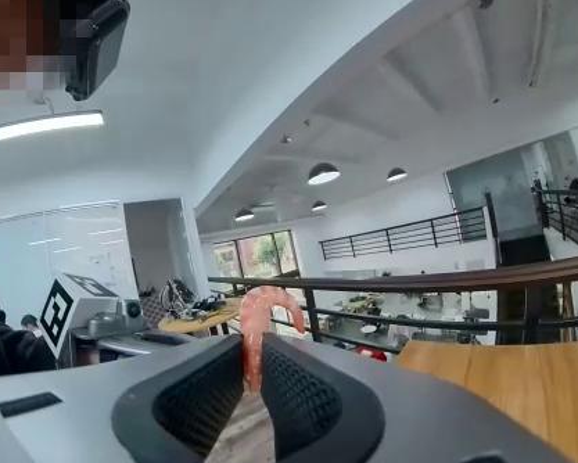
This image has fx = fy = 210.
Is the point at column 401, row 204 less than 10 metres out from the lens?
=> Yes
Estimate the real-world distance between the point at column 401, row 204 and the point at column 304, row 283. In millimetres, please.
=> 5222 millimetres
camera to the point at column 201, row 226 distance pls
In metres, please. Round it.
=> 5.00 metres
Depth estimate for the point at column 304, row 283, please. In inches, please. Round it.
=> 57 inches
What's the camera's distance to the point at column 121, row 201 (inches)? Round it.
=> 84 inches
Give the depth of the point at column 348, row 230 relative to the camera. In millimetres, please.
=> 7019 millimetres
